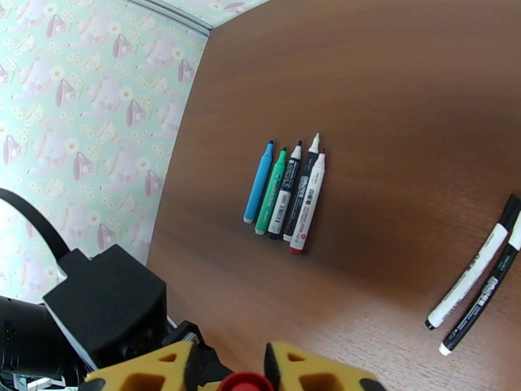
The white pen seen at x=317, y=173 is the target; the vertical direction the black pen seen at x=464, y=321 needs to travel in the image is up.
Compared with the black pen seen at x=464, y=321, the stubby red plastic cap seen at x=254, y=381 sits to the left in the photo.
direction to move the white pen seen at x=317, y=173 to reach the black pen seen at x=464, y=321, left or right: right
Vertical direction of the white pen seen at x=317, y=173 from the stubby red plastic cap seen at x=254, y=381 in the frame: up
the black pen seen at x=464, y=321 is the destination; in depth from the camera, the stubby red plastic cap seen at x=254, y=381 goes farther
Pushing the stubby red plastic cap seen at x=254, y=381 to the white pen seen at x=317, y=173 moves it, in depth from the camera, farther
